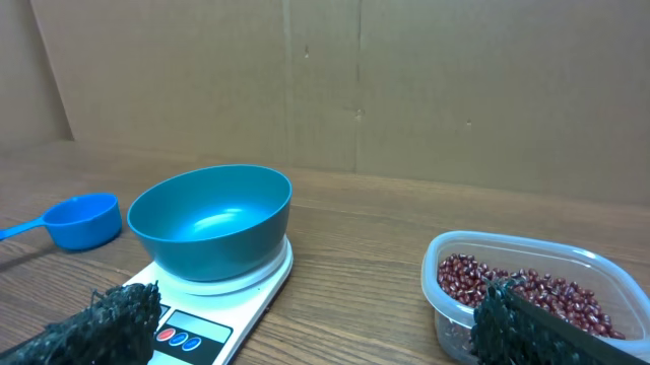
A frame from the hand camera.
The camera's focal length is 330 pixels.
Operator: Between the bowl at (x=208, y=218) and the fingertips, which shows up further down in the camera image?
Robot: The fingertips
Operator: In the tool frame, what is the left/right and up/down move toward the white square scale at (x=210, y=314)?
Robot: Left 0.105 m, down 0.170 m
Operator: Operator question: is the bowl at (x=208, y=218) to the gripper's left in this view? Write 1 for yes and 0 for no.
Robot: 1
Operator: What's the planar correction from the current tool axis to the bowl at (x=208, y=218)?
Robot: Left 0.147 m, down 0.147 m
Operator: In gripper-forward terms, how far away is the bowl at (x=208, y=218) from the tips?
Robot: 0.290 m
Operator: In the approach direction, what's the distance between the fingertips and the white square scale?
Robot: 0.154 m
